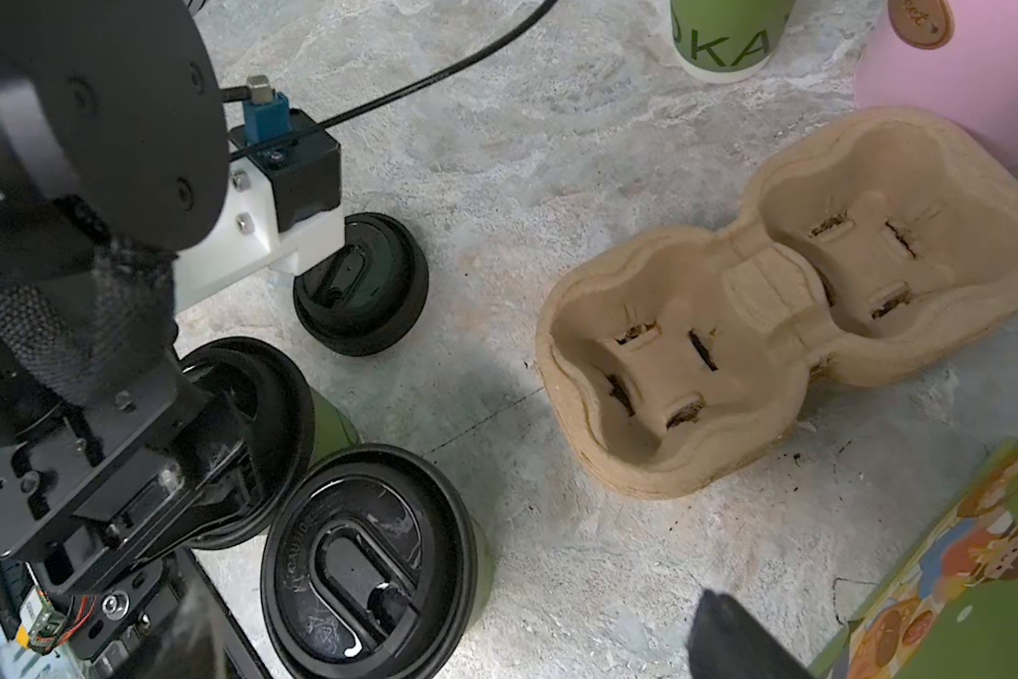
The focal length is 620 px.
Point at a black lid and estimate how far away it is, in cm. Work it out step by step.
Position in the image: (367, 567)
Opposite edges: (281, 512), (457, 642)
Apparent span = sqrt((457 - 281)^2 + (642 - 512)^2) = 219 px
Real span ≈ 8.2 cm
Depth = focal length * real span / apparent span = 620 * 8.2 / 219 = 23.2 cm
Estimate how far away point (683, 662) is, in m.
0.093
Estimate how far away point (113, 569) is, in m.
0.189
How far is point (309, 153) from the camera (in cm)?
21.1
